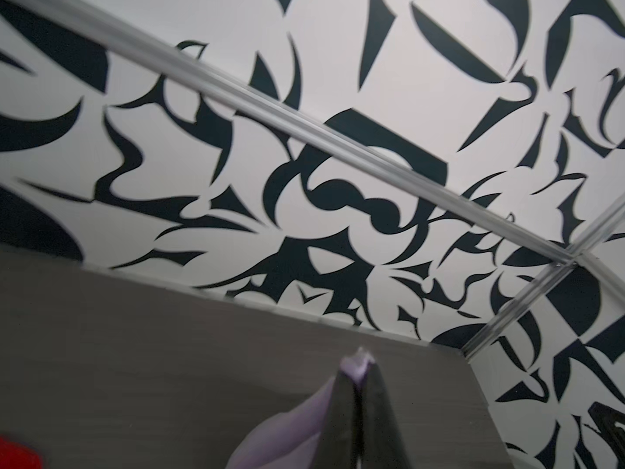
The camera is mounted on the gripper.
The camera is separated from point [183, 236] by 0.62 m.
Of point [598, 256] and point [75, 315], the one sitting further away is point [598, 256].
The actual distance between point [10, 385] and point [598, 256] is close to 1.14 m.
The straight-line distance between point [563, 209] and point [211, 209] is 0.80 m.
Point [560, 190] sits 0.60 m from the camera.
